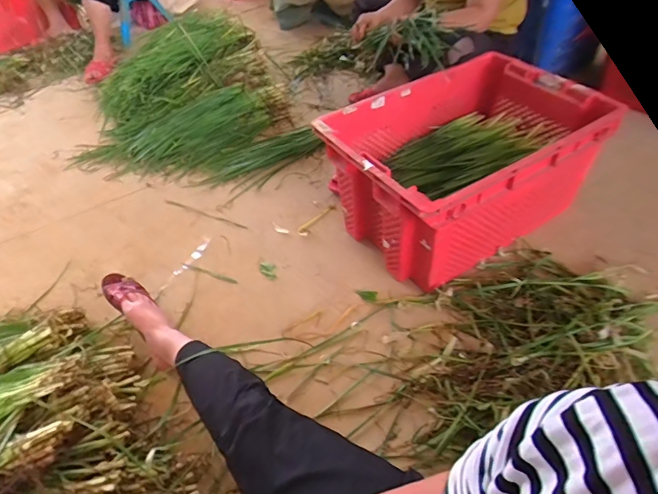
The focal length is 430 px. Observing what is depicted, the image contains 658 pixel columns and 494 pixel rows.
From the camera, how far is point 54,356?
831 millimetres

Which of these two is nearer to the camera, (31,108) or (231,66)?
(231,66)

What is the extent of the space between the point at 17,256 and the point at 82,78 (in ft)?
3.673

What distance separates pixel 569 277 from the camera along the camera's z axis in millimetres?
1023

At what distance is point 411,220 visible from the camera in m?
0.863

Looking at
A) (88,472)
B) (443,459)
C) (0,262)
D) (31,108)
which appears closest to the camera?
(88,472)

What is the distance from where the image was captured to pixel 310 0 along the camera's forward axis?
81.84 inches

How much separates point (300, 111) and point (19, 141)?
1042 mm

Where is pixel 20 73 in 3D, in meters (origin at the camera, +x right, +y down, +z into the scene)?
(-1.373, -0.772, 1.927)

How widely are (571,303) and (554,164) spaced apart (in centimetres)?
31.5

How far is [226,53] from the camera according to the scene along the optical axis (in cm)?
160.7

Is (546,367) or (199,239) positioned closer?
(546,367)

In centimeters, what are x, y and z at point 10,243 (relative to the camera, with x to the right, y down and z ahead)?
(-90.1, -0.9, 122.6)

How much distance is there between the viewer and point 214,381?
733 millimetres

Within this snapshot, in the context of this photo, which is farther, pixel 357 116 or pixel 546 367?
pixel 357 116

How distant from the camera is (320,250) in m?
1.170

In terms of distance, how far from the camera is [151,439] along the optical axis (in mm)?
834

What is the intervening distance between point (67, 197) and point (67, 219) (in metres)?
0.117

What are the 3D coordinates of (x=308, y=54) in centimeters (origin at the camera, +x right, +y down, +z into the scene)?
(-9.5, -86.7, 195.3)

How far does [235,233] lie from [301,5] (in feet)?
4.801

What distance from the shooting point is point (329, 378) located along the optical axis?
0.911m

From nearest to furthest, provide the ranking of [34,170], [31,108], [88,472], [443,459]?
[88,472], [443,459], [34,170], [31,108]

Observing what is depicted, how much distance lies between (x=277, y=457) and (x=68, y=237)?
3.161 ft
